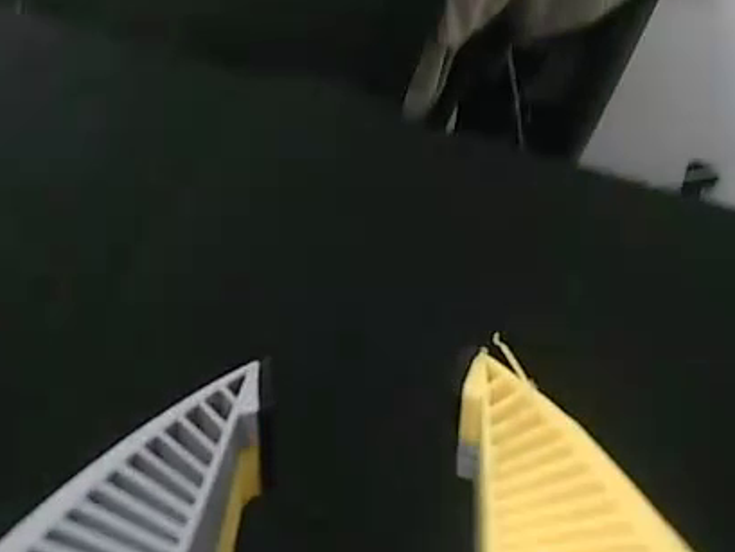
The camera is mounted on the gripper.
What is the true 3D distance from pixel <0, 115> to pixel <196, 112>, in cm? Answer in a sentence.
The distance of pixel <0, 115> from pixel <196, 112> is about 8.6 centimeters.
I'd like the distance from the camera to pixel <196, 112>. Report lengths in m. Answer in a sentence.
Pixel <196, 112> lies at roughly 0.378 meters from the camera.
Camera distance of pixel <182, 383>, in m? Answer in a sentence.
The range from the camera to pixel <182, 383> is 0.258 meters.
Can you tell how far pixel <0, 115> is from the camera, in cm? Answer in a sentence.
The distance from the camera to pixel <0, 115> is 33.8 centimeters.
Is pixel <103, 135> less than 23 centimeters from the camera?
no
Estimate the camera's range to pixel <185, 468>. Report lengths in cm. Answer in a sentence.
The estimated depth of pixel <185, 468> from the camera is 9.9 centimeters.
